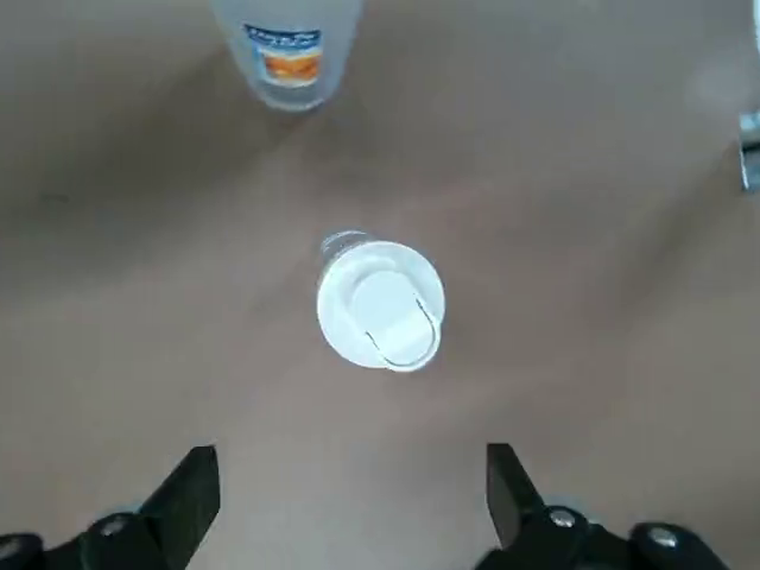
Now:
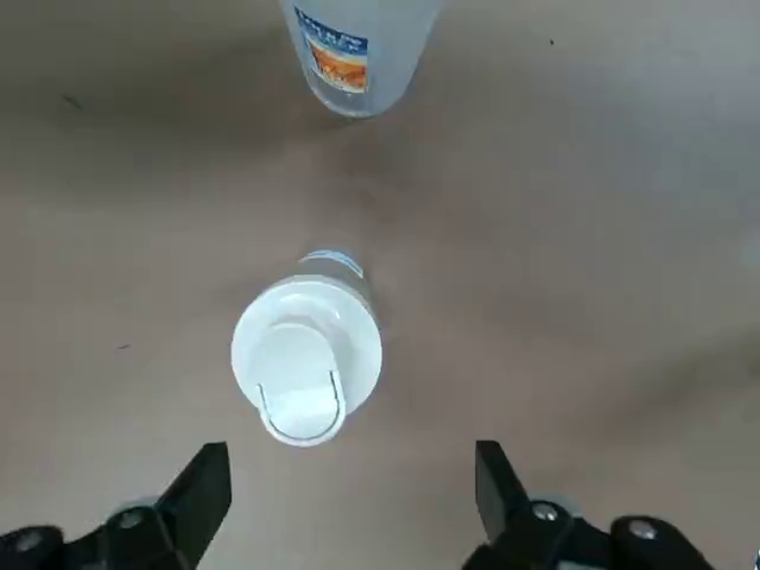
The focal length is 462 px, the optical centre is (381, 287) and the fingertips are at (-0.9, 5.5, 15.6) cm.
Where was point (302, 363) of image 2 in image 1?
[392, 300]
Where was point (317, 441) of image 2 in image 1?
[422, 362]
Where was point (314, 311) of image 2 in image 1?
[373, 266]
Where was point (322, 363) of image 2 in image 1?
[407, 295]
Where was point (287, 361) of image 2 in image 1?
[381, 304]
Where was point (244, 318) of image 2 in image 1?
[321, 296]
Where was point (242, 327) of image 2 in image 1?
[324, 302]
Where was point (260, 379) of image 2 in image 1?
[366, 328]
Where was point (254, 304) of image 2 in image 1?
[325, 282]
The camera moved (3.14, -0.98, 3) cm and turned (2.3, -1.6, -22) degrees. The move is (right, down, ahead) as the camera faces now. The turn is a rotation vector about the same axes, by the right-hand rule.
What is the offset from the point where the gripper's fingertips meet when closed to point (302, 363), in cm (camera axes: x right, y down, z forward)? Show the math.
In image 1: (392, 300)
Lens distortion: small
Corrected for the turn = (392, 300) rotated by (-2.3, 1.6, 22) degrees = (395, 324)
Parallax in x = 395 - 302 = 93 px
Pixels from centre = 395 - 381 = 14 px
Depth = (focal length · move right - pixels from centre · move ahead) / parallax = (462 · 3.14 - 14 · 3) / 93 = (1450.68 - 42) / 93 = 1408.68 / 93 = 15.1 cm
Right of the camera = (x - centre x) · depth / focal length = (302 - 381) · 15.1 / 462 = -2.6 cm
Down from the camera = (y - centre y) · depth / focal length = (363 - 287) · 15.1 / 462 = 2.5 cm
Offset = (right, down, depth) - fingertips = (-2.6, 2.5, 15.1) - (-0.9, 5.5, 15.6) = (-1.7, -3.0, -0.5) cm
Would the fingertips close on that exact spot? no
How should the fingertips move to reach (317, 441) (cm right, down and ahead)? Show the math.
In image 1: (422, 362)
Lens distortion: small
Corrected for the turn = (422, 362) rotated by (-2.3, 1.6, 22) degrees = (400, 393)
Parallax in x = 400 - 317 = 83 px
Pixels from centre = 400 - 381 = 19 px
Depth = (focal length · move right - pixels from centre · move ahead) / parallax = (462 · 3.14 - 19 · 3) / 83 = (1450.68 - 57) / 83 = 1393.68 / 83 = 16.8 cm
Right of the camera = (x - centre x) · depth / focal length = (317 - 381) · 16.8 / 462 = -2.3 cm
Down from the camera = (y - centre y) · depth / focal length = (441 - 287) · 16.8 / 462 = 5.6 cm
Offset = (right, down, depth) - fingertips = (-2.3, 5.6, 16.8) - (-0.9, 5.5, 15.6) = (-1.4, 0.1, 1.2) cm
Would the fingertips close on that exact spot? maybe
